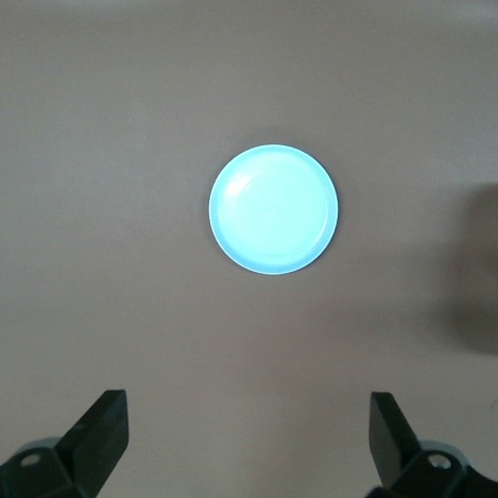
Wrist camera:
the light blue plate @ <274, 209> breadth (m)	0.185
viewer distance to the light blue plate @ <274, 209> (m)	0.605
